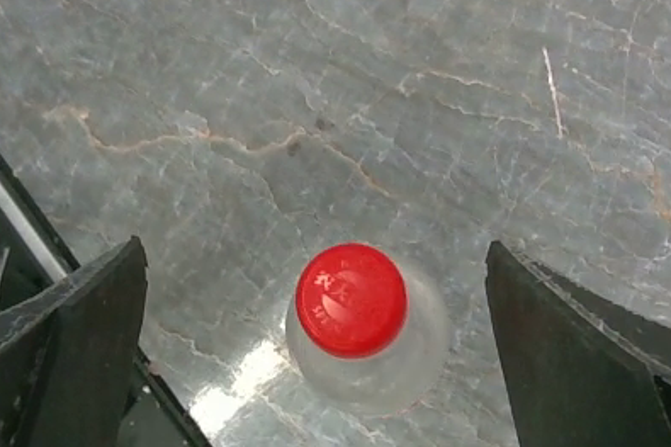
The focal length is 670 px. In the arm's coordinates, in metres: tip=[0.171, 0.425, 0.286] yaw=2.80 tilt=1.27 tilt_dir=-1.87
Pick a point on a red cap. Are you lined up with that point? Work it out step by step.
Red cap: pixel (352, 293)
Going straight down, the gripper lands at: (337, 295)
Offset right in the picture ≈ 0.004 m
Offset up in the picture ≈ 0.000 m
Picture right, in the arm's axes = (cos(yaw), sin(yaw)) = (cos(2.80), sin(2.80)) = (-0.942, 0.335)
Picture up, in the arm's axes = (-sin(yaw), cos(yaw)) = (-0.335, -0.942)
Move = offset right · picture right + offset up · picture up = 0.004 · (-0.942, 0.335) + 0.000 · (-0.335, -0.942) = (-0.004, 0.001) m
Goal = tip + move = (0.171, 0.425) + (-0.004, 0.001) = (0.167, 0.426) m
Distance to move = √((-0.004)² + 0.001²) = 0.004 m
Lined up (within 0.02 m)? 0.004 < 0.02, so yes
